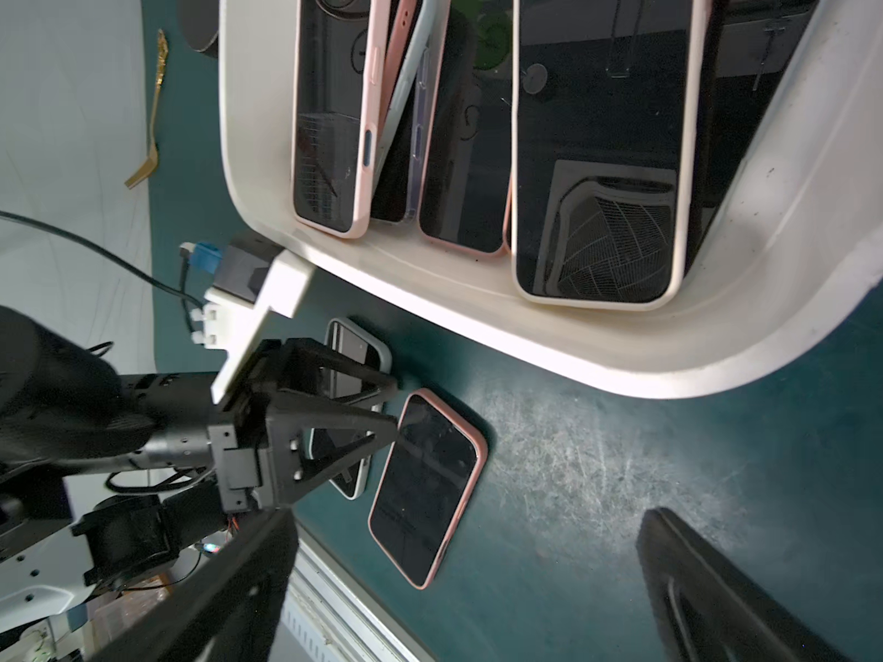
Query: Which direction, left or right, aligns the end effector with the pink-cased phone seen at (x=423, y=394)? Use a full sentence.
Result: Horizontally, the pink-cased phone seen at (x=423, y=394) is offset from the gripper to the left.
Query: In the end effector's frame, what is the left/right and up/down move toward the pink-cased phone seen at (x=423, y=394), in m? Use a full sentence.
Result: The sideways and vertical offset from the gripper's axis to the pink-cased phone seen at (x=423, y=394) is 0.027 meters left and 0.083 meters down.
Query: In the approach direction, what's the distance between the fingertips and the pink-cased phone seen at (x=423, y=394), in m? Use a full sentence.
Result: Measured along the approach axis, the fingertips are short of the pink-cased phone seen at (x=423, y=394) by 0.167 meters.
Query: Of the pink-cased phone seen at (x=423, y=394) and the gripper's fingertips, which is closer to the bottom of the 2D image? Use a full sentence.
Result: The gripper's fingertips are nearer the bottom of the 2D image than the pink-cased phone seen at (x=423, y=394).
